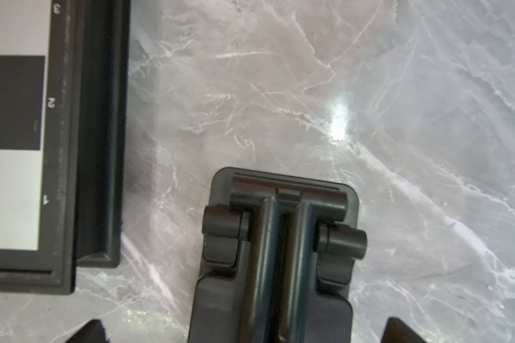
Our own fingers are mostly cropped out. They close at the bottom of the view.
The side offset from the fingertips to the folded black phone stand at (271, 297) works out to 1.0 centimetres to the right.
The scene depth at the folded black phone stand at (271, 297) is 11.5 centimetres.
